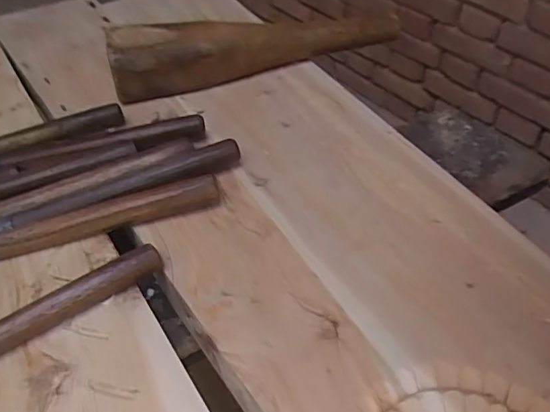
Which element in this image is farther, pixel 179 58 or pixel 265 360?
pixel 179 58

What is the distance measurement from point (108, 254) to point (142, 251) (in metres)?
0.039

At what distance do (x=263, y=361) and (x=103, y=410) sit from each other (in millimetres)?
84

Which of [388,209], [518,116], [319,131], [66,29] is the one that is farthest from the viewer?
[518,116]

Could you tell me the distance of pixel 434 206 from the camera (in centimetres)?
35.7

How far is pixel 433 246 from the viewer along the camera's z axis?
33.3 centimetres

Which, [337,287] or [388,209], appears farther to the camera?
[388,209]

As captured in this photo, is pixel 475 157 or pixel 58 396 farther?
pixel 475 157

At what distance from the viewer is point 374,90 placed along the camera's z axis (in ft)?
5.086

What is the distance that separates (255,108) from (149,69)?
0.313ft

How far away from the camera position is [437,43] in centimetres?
131.9

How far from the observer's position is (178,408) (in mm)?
269

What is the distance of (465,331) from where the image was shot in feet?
0.936

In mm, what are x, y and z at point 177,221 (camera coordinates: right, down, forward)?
(-67, 11, 363)

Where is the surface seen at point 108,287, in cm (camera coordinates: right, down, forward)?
(-9.7, 4.8, 31.2)

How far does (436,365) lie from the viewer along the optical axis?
274 millimetres

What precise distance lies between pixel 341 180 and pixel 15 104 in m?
0.303

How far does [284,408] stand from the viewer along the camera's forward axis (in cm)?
26.0

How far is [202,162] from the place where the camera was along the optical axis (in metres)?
0.380

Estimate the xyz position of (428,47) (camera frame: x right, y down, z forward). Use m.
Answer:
(0.439, -0.451, 1.449)

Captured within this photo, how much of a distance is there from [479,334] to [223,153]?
21.5 cm

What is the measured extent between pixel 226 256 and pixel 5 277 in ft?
0.453

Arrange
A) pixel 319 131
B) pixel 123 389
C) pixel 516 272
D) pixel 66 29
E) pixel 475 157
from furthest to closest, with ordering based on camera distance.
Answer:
1. pixel 66 29
2. pixel 475 157
3. pixel 319 131
4. pixel 516 272
5. pixel 123 389
